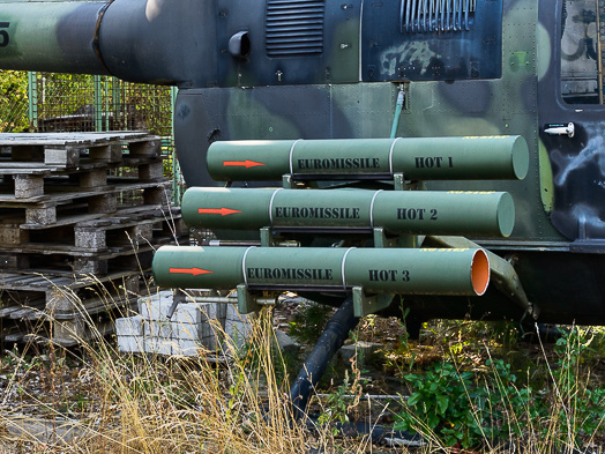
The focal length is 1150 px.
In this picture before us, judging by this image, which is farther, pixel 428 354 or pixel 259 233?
pixel 428 354

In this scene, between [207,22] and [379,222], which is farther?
[207,22]

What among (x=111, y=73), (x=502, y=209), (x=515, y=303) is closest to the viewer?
(x=502, y=209)

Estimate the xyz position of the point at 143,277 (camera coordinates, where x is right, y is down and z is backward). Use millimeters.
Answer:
(-1031, 321, -7731)

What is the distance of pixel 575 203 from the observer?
5.21 meters

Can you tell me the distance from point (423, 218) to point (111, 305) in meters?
2.92

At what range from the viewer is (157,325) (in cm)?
697

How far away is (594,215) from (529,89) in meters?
0.65

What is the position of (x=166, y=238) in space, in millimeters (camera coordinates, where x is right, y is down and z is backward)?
(-934, 69, -8154)

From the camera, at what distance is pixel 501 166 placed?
4741mm

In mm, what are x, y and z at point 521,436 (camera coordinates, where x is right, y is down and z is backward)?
(941, 889, -4996)

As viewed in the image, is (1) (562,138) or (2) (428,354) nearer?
(1) (562,138)

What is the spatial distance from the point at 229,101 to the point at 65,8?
1.47m

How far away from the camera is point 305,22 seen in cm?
580

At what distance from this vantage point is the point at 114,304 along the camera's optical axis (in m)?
7.28

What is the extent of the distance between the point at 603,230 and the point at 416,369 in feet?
6.29

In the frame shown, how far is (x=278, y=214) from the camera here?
17.0 feet

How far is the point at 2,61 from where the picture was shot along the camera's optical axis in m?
7.08

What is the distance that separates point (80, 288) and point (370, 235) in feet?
8.36

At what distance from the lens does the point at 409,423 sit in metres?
5.21

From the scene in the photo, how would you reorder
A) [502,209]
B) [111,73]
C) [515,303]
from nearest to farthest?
[502,209], [515,303], [111,73]

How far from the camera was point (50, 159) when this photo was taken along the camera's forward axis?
714 centimetres

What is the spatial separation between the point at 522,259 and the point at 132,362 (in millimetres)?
2370
